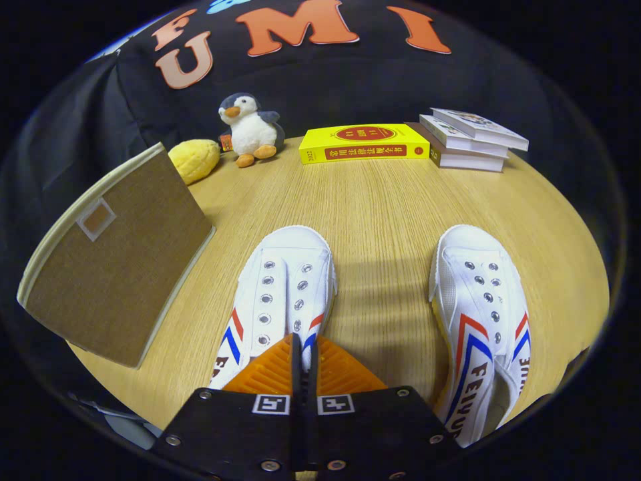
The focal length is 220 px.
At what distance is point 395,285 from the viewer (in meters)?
0.194

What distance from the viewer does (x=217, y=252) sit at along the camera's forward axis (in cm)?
26.6

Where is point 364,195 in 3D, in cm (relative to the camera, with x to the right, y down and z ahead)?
(6.6, -7.7, 31.5)

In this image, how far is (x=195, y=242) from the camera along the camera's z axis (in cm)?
26.2

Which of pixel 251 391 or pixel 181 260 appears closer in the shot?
pixel 251 391

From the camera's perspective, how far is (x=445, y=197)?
0.287m

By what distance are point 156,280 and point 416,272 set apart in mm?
283

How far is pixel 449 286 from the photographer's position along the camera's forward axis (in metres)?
0.143

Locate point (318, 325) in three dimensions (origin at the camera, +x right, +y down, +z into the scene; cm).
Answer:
(0.0, 6.4, 13.4)

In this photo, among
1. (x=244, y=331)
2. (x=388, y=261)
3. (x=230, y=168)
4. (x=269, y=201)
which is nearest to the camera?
(x=244, y=331)

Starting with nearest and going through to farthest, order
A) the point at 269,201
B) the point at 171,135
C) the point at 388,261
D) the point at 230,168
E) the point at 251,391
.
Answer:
the point at 251,391
the point at 388,261
the point at 269,201
the point at 230,168
the point at 171,135

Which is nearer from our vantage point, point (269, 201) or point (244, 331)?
point (244, 331)

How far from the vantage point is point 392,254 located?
22.3 cm

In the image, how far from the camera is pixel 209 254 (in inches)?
10.46

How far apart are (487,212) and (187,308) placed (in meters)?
0.419

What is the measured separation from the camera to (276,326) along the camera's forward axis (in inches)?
5.24

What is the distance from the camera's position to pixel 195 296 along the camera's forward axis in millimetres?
214

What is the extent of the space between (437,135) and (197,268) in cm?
53.3

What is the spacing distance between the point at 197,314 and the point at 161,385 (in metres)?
0.106

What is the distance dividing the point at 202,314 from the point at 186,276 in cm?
7.6

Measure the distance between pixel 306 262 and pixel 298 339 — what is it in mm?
72

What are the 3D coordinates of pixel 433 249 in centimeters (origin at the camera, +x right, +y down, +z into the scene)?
(12.4, 1.0, 21.9)

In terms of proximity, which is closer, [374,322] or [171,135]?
[374,322]
